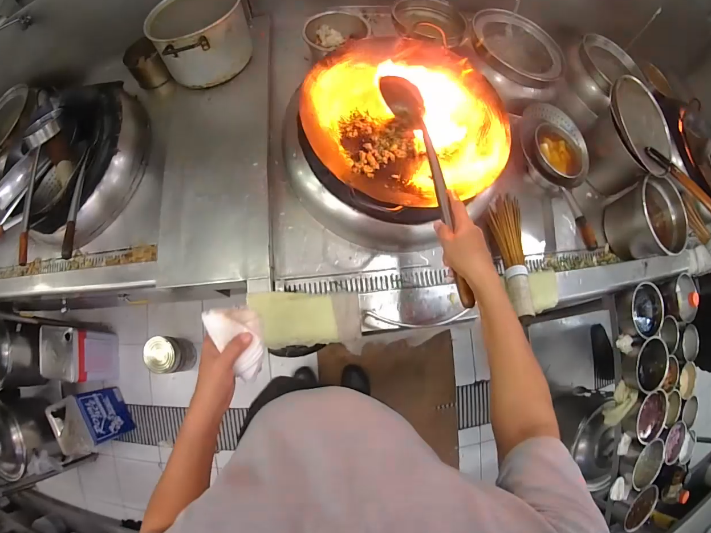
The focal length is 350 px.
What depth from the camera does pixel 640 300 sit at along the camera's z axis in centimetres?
75.2

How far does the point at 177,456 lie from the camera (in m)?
0.371

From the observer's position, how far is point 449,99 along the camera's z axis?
71.8 centimetres

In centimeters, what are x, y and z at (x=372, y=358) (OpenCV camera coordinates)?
(7.8, 40.7, 152.1)

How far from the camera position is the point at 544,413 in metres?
0.385

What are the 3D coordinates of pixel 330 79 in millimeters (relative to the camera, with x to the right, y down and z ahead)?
(-50, -416, 699)

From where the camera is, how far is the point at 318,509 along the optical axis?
226 mm

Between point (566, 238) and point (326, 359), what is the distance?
1103mm

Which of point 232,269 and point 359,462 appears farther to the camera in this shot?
point 232,269

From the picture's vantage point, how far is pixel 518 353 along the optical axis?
0.405m

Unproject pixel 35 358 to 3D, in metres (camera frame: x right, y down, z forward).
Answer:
(-1.463, 0.441, 1.062)

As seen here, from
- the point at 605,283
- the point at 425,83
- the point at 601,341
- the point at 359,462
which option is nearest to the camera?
the point at 359,462

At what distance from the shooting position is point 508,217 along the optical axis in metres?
0.768

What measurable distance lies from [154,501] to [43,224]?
0.777 meters

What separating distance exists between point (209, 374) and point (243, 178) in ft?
1.655

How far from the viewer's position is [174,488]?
34.6 centimetres

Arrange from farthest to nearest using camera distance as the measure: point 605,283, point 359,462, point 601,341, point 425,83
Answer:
point 601,341
point 605,283
point 425,83
point 359,462

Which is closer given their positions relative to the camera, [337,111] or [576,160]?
[337,111]

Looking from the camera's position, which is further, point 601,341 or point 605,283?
point 601,341

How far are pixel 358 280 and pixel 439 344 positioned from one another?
2.927ft

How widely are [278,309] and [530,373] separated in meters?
0.493

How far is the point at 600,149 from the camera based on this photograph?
82.0 cm

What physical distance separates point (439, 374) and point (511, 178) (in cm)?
94.7
